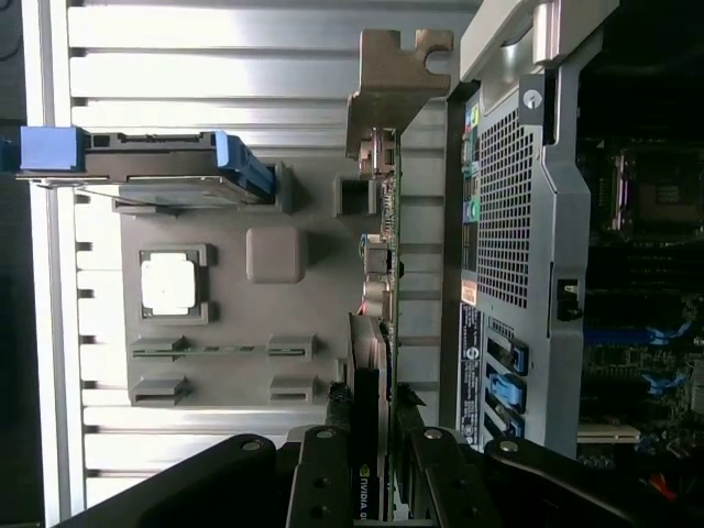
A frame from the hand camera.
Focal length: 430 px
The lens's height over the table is 35.8 cm.
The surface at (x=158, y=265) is 2.1 cm above the table.
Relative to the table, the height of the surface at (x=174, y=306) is 2.0 cm.
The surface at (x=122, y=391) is 0.0 cm above the table.
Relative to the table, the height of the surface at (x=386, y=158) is 21.4 cm.
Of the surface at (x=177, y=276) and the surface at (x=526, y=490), the surface at (x=526, y=490) is higher.
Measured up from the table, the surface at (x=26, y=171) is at 15.8 cm.
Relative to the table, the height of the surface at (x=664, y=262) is 0.0 cm.
